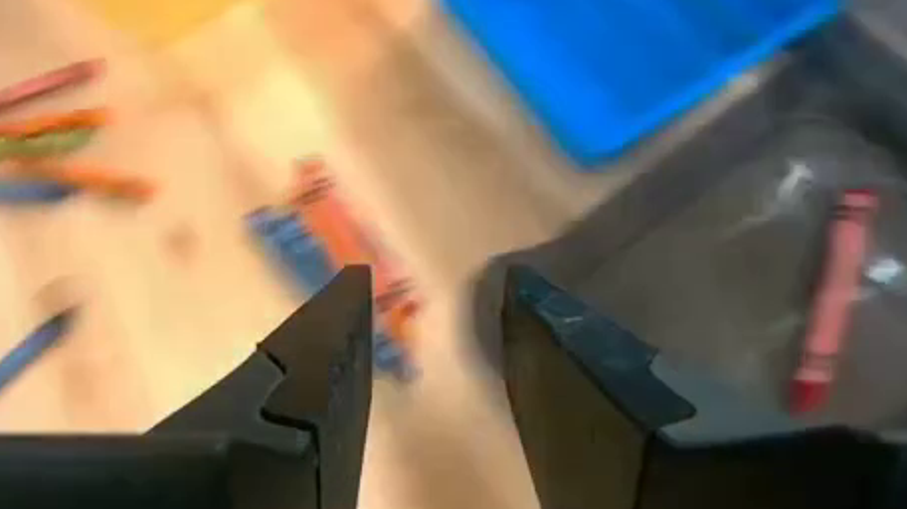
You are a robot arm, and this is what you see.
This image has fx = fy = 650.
To move the red crayon at <858, 205> away from the middle of the image, do I slide it left or right?
[A] left
[B] right
B

Does nudging the red crayon at <858, 205> toward the right edge of the picture mean closing in on the blue crayon at <8, 193> sideways?
[A] yes
[B] no
B

